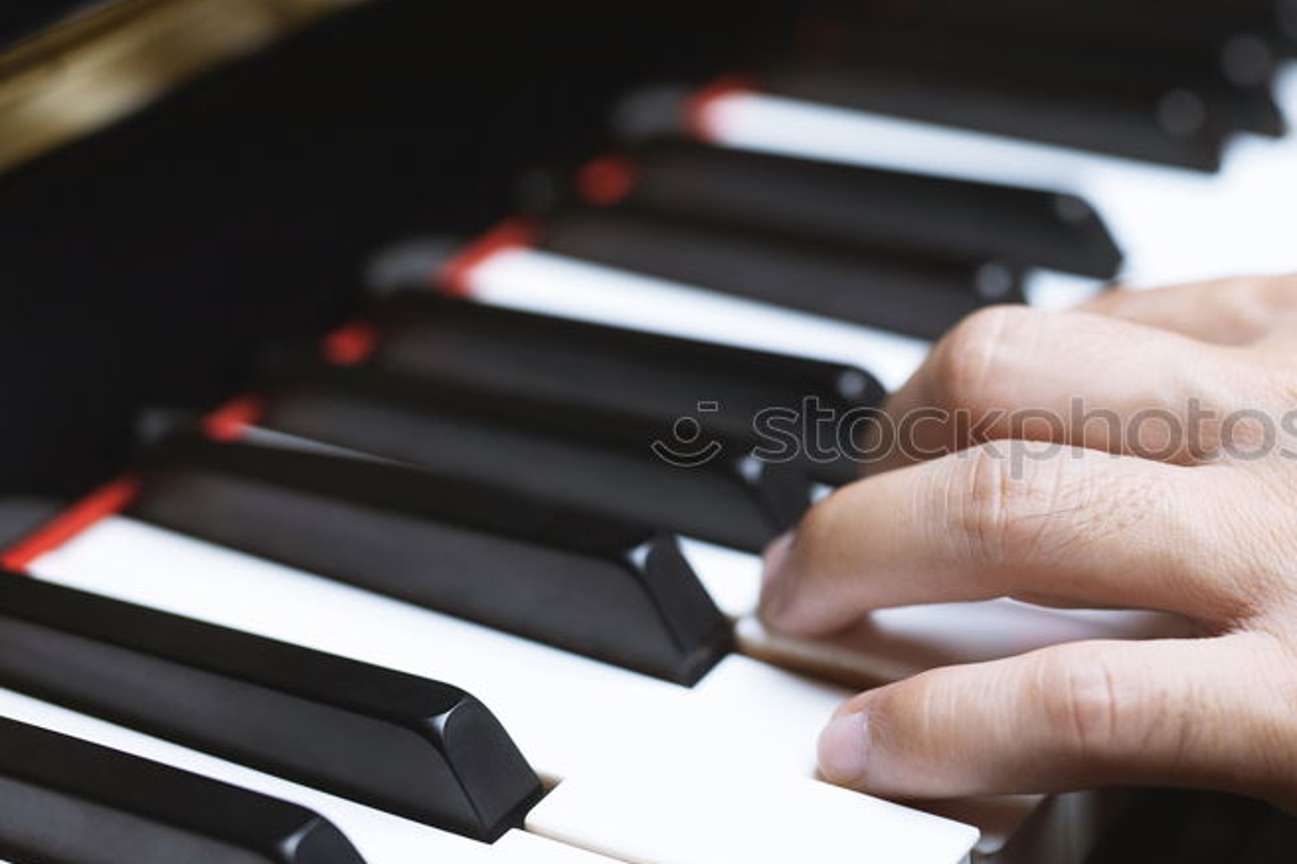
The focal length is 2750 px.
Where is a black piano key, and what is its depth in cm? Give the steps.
Location: (449, 550)
Endpoints: (147, 467), (728, 633)
Apparent span = sqrt((728 - 147)^2 + (633 - 467)^2) = 604 px
Physical span: about 8.9 cm
Depth = focal length * physical span / apparent span = 2750 * 8.9 / 604 = 40.5 cm
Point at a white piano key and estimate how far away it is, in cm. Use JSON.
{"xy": [619, 764], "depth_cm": 36.8}
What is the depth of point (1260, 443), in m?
0.385
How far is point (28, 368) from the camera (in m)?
0.428
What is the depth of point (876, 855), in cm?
35.1
